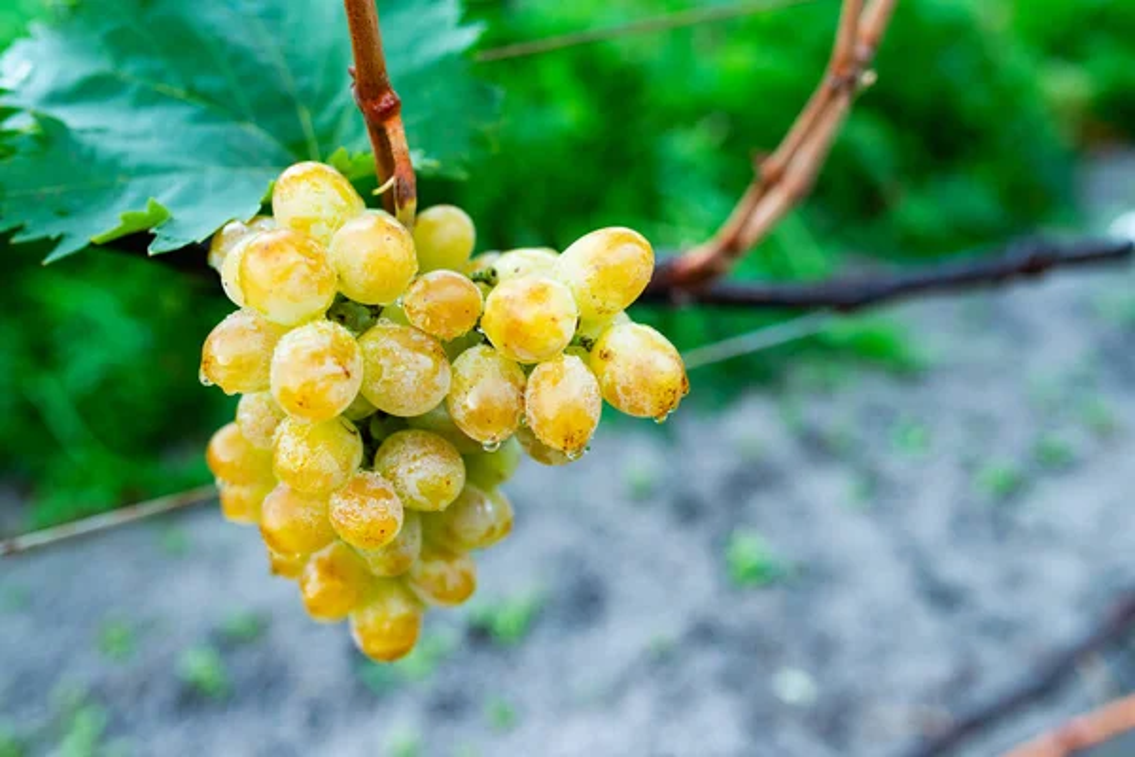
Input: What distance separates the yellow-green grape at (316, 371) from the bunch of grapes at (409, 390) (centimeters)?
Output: roughly 2.2 cm
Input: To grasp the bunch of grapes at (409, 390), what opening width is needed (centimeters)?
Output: roughly 11.3 cm
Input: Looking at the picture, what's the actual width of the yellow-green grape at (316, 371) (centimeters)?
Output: roughly 2.0 cm
